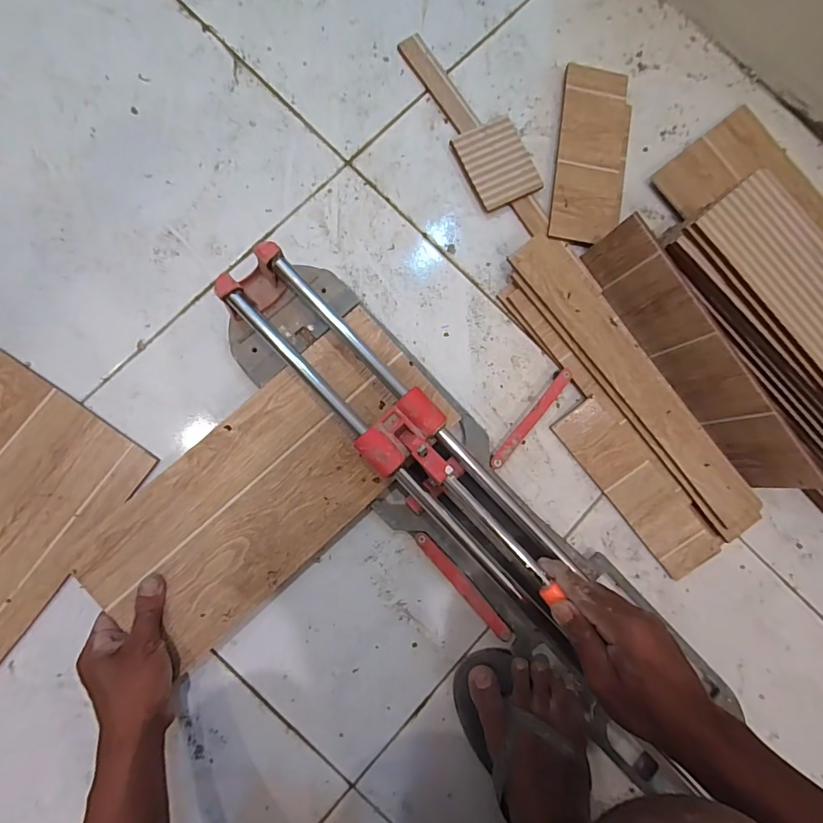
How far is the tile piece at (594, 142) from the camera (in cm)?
54.7
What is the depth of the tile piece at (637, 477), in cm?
51.2
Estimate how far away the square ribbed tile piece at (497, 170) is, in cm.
53.5
